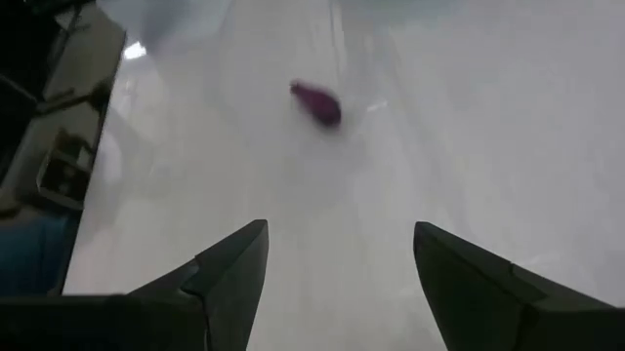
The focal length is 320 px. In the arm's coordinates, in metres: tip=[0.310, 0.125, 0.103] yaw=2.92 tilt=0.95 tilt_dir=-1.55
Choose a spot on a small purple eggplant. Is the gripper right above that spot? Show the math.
Small purple eggplant: at (317, 100)
Spot straight below the gripper: (385, 291)
Offset right in the picture ≈ -0.034 m
Offset up in the picture ≈ 0.148 m
Picture right, in the arm's axes = (cos(yaw), sin(yaw)) = (cos(2.92), sin(2.92)) = (-0.976, 0.220)
Picture up, in the arm's axes = (-sin(yaw), cos(yaw)) = (-0.220, -0.976)
Move = offset right · picture right + offset up · picture up = -0.034 · (-0.976, 0.220) + 0.148 · (-0.220, -0.976) = (0.001, -0.152) m
New position = tip + move = (0.310, 0.125) + (0.001, -0.152) = (0.311, -0.027) m
Distance to move = √(0.001² + (-0.152)²) = 0.152 m
Lined up (within 0.02 m)? 0.152 ≥ 0.02, so no
